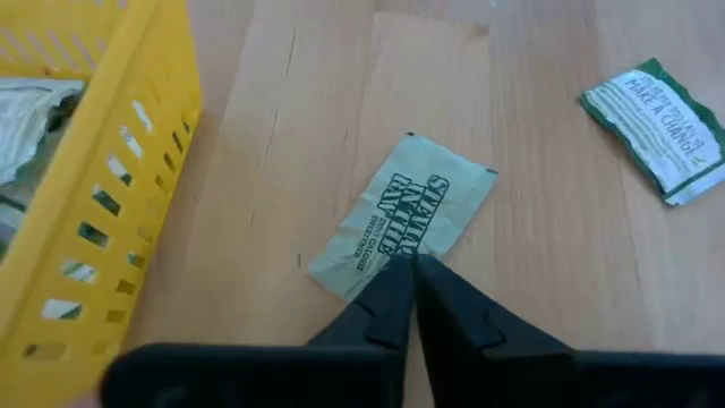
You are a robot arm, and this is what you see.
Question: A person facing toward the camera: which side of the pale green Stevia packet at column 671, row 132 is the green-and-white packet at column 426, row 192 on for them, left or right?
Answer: right

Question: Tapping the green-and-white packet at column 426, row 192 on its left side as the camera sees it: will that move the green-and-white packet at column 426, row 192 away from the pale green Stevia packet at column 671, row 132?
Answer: no

